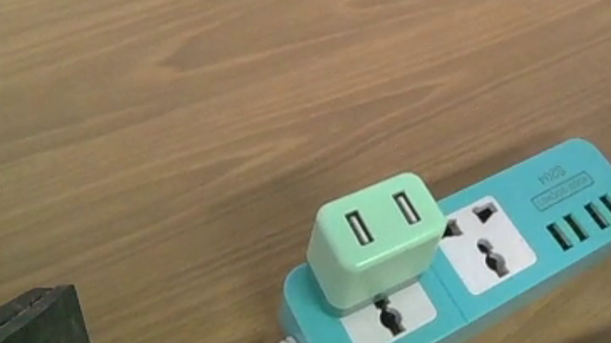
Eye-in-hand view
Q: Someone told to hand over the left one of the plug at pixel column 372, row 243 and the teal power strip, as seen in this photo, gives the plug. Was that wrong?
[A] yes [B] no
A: [B]
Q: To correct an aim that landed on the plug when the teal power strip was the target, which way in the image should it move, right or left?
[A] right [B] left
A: [A]
